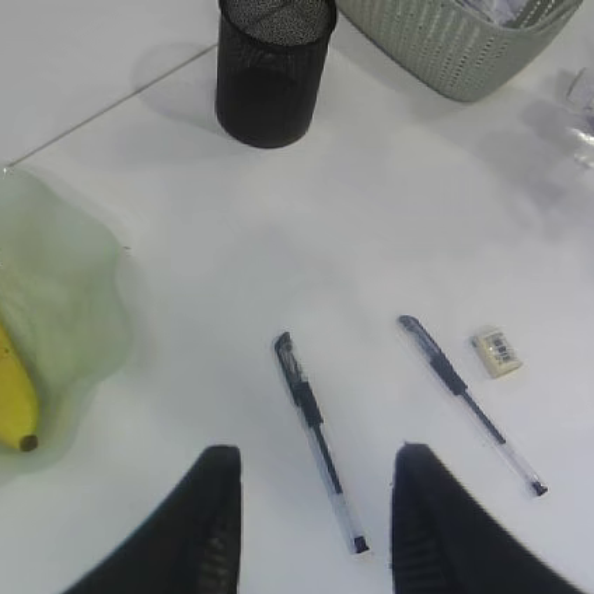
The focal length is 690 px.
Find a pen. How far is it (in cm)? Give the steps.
Pixel: (440, 364)
Edges: (403, 316), (541, 495)
Apparent size = √((541 − 403)² + (495 − 316)²) = 226 px
Physical size ≈ 15.1 cm
Distance = focal length × physical size ÷ apparent size = 690 × 15.1 ÷ 226 = 46.1 cm
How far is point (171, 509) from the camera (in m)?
0.095
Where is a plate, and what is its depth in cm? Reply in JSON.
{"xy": [45, 259], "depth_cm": 44.8}
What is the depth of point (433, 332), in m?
0.499
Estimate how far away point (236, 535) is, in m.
0.112
